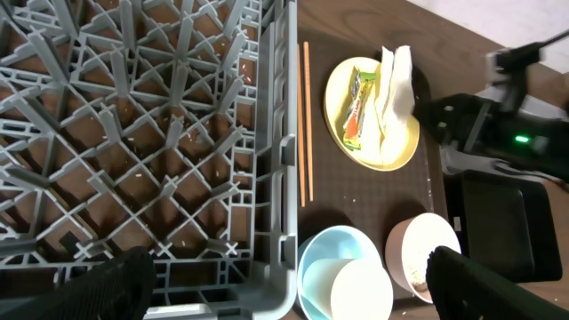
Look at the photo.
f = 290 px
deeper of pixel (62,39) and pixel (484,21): pixel (484,21)
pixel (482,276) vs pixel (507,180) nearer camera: pixel (482,276)
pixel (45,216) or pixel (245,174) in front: pixel (45,216)
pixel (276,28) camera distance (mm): 344
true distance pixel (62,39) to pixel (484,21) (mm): 778
